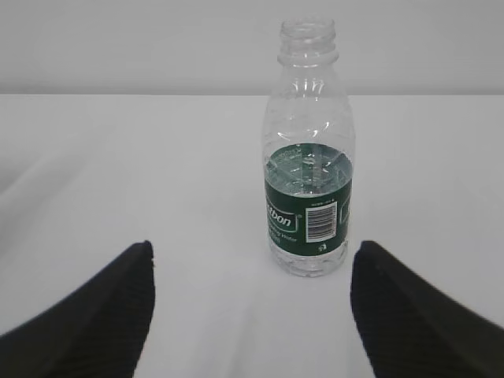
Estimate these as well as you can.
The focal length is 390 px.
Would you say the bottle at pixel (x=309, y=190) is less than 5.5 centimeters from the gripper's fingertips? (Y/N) N
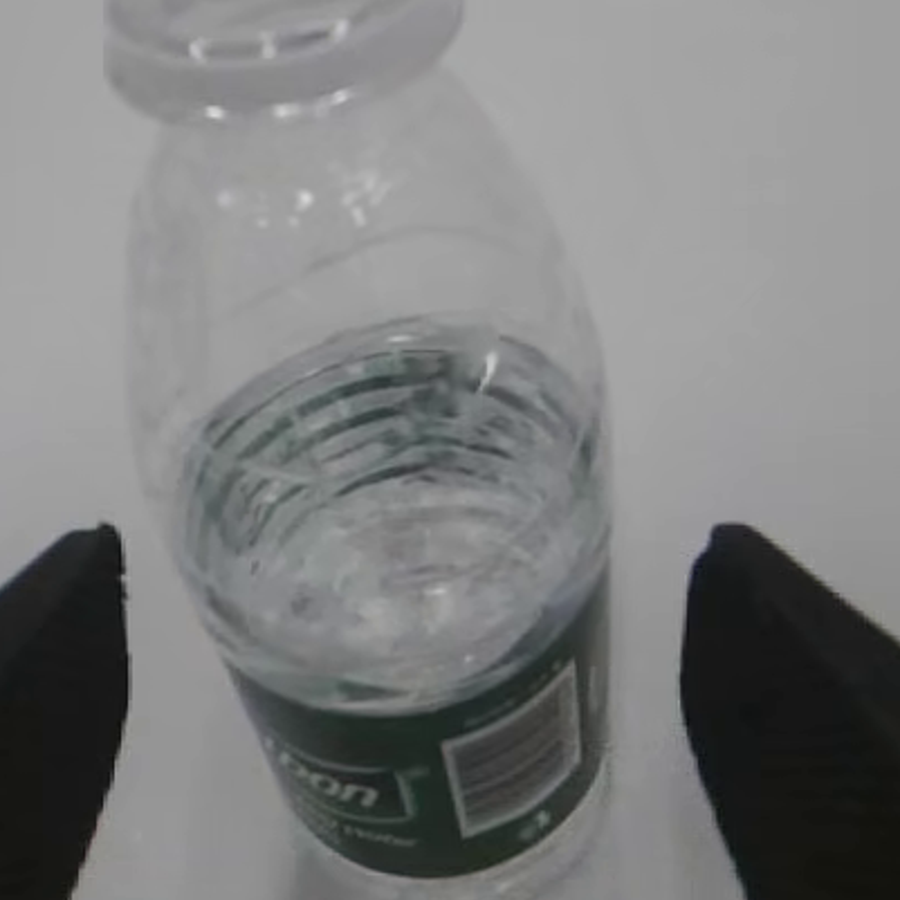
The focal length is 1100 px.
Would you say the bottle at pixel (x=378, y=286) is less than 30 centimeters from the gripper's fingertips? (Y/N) Y
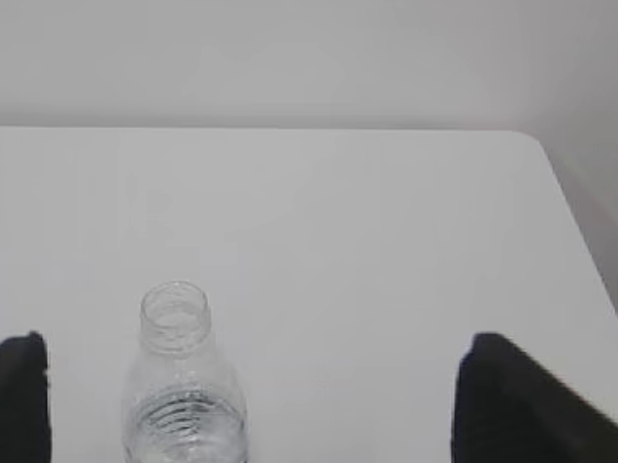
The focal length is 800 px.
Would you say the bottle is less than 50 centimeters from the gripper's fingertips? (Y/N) Y
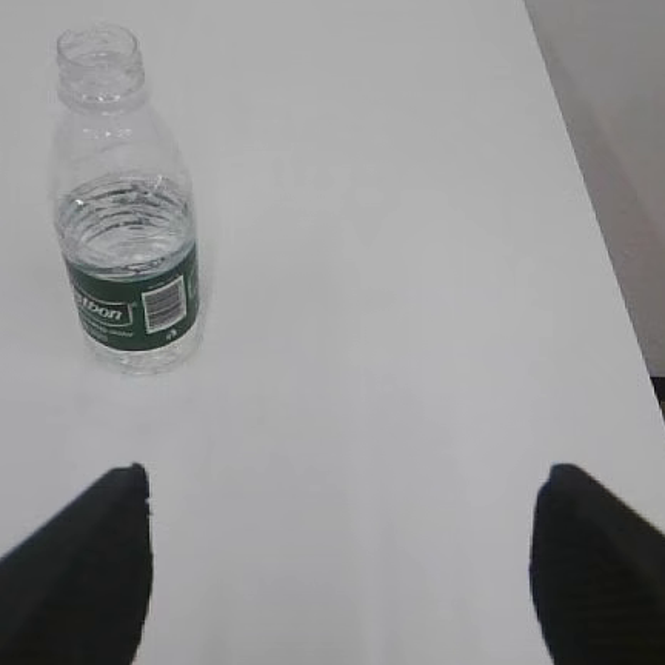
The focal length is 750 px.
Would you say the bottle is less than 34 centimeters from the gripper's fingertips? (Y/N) Y
